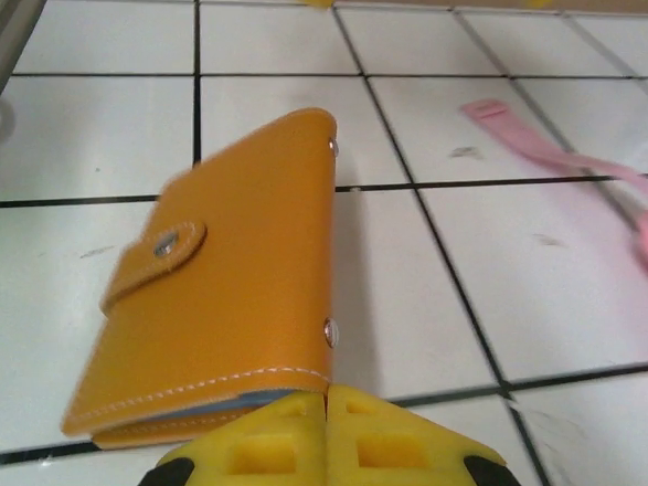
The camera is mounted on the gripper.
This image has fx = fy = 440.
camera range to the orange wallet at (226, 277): 11.2 cm
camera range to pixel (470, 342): 15.7 cm
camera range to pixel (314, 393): 8.5 cm
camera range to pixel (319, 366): 8.9 cm
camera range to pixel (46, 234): 16.5 cm
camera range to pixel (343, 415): 7.6 cm
